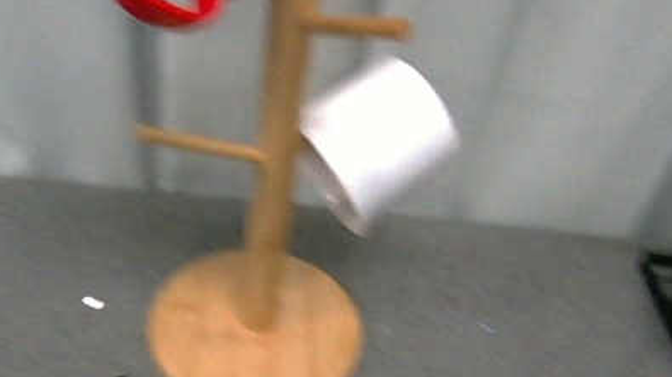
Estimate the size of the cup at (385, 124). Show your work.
Real size ~ 7.9 cm
Endpoints: (318, 186), (430, 84)
Size in pixels = sqrt((430 - 318)**2 + (186 - 84)**2) = 151 px
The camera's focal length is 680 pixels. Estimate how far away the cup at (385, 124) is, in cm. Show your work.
Distance from the camera = focal length * real size / size in pixels = 680 * 7.9 / 151 = 35.6 cm
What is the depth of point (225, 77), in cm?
43.5
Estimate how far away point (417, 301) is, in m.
0.479
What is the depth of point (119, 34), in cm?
42.6
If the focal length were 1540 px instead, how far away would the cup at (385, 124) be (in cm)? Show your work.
Distance from the camera = focal length * real size / size in pixels = 1540 * 7.9 / 151 = 80.6 cm
